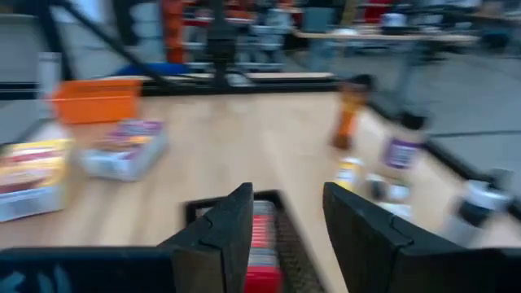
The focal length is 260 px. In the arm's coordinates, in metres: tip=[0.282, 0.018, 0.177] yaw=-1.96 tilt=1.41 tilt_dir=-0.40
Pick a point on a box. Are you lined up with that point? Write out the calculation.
Box: pixel (35, 171)
Going straight down, the gripper lands: below the picture
Gap right in the picture ≈ -0.287 m
Gap up in the picture ≈ 0.180 m
Picture right, in the arm's axes = (cos(yaw), sin(yaw)) = (cos(-1.96), sin(-1.96)) = (-0.379, -0.925)
Picture up, in the arm's axes = (-sin(yaw), cos(yaw)) = (0.925, -0.379)
Move = gap right * picture right + gap up * picture up = -0.287 * (-0.379, -0.925) + 0.180 * (0.925, -0.379) = (0.275, 0.197) m
Target = tip + move = (0.282, 0.018) + (0.275, 0.197) = (0.557, 0.215) m
Distance to move = sqrt(0.275^2 + 0.197^2) = 0.338 m
Lined up (within 0.02 m)? 0.338 >= 0.02, so no
